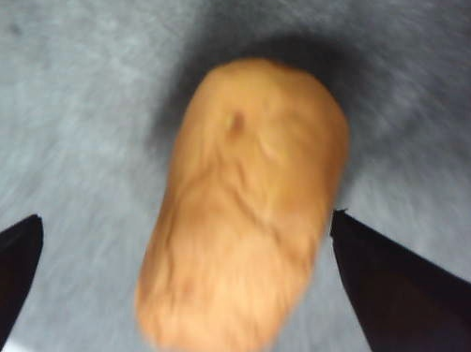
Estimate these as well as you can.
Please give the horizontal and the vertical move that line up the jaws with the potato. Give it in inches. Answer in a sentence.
To aim the arm at the potato, jog it 0.6 in to the right and 0.6 in up.

